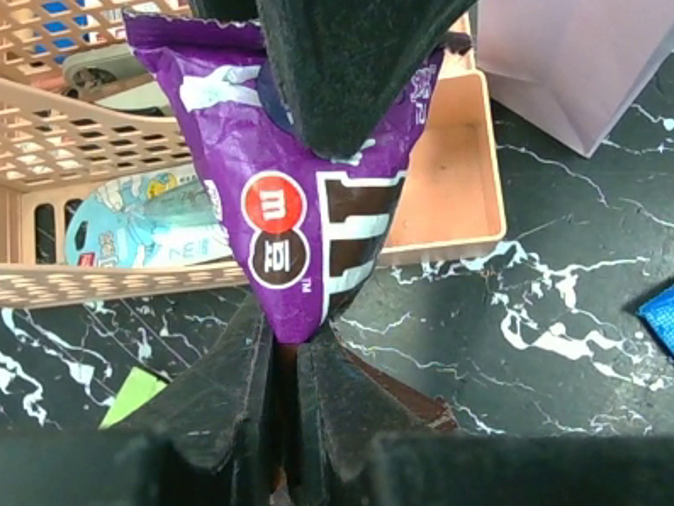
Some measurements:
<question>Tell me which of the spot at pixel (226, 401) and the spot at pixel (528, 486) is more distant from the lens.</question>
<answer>The spot at pixel (226, 401) is farther.</answer>
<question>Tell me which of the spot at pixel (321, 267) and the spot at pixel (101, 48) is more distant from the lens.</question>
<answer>The spot at pixel (101, 48) is farther.</answer>
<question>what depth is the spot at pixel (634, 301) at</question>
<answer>Looks like 38.6 cm.</answer>
